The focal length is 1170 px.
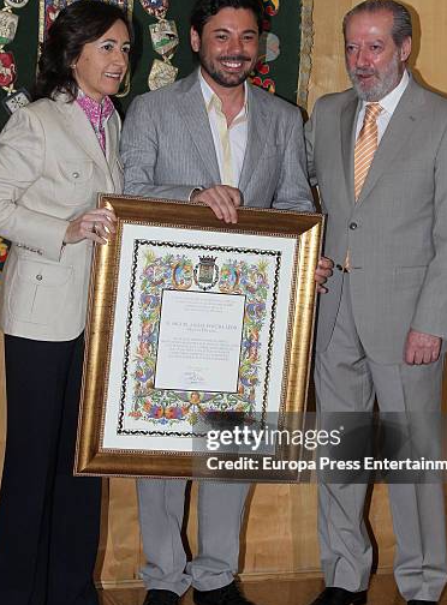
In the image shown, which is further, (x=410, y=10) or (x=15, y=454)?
(x=410, y=10)

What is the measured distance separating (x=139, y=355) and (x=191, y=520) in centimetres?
99

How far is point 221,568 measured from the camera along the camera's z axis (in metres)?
3.70

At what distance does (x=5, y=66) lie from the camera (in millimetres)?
3673

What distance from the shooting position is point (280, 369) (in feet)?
11.2

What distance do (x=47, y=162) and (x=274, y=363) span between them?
87cm

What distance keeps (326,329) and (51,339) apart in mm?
918

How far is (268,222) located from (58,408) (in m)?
0.79

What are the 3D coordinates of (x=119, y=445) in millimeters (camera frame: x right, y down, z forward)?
(-296, 409, 3322)

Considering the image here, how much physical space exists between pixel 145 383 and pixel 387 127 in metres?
1.07

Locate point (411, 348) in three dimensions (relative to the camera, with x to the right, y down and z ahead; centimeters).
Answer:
(57, 14, 352)

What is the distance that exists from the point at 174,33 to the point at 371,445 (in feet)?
4.87

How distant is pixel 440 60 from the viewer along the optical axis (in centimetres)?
415

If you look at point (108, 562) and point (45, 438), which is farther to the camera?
point (108, 562)

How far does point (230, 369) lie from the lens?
11.0 ft

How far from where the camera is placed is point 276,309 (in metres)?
3.38

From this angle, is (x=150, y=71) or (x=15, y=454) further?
(x=150, y=71)

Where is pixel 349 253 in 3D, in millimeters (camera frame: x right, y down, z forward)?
(383, -148, 3574)

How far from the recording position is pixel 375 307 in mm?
3563

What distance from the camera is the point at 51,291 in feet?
10.5

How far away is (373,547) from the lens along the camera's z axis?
168 inches
